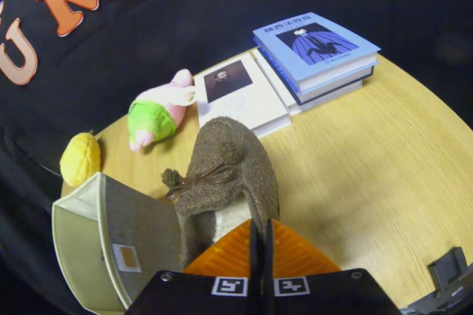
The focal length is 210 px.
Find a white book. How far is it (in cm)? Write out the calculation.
Position in the image: (238, 95)
Opposite edges: (198, 119), (272, 87)
Span in pixels = √((272 - 198)² + (119 - 87)²) = 81 px
Actual span ≈ 16.2 cm
Distance = focal length · actual span / span in pixels = 210 · 16.2 / 81 = 42.0 cm
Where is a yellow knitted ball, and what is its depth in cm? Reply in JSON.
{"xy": [85, 144], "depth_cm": 42.0}
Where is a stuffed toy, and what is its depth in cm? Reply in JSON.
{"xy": [160, 104], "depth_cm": 37.6}
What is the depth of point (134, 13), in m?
0.433
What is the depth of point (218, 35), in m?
0.588
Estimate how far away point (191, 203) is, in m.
0.147
